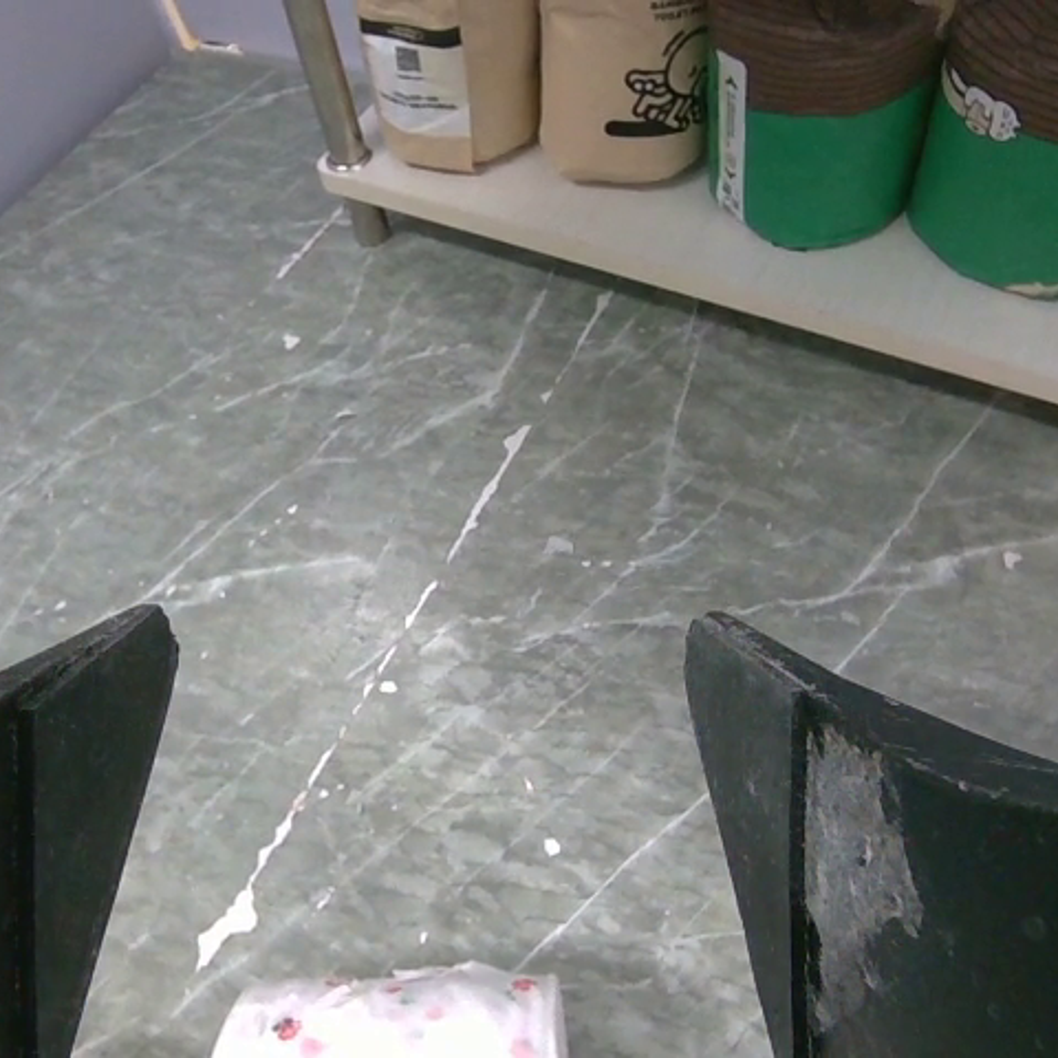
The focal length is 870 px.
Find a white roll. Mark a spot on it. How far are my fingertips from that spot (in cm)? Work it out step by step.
Where the fingertips would meet: pixel (443, 621), depth ≈ 14.9 cm
White roll: pixel (481, 1012), depth ≈ 28.5 cm
Forward = object depth − fingertip depth = 28.5 − 14.9 = 13.6 cm
Right of the fingertips ≈ 1.0 cm
Down from the fingertips ≈ 14.6 cm
Straight-line distance = √(forward² + right² + down²) = √(13.6² + 1.0² + 14.6²) = 20.0 cm
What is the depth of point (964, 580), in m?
0.423
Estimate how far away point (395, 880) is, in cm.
39.1
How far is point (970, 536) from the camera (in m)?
0.435
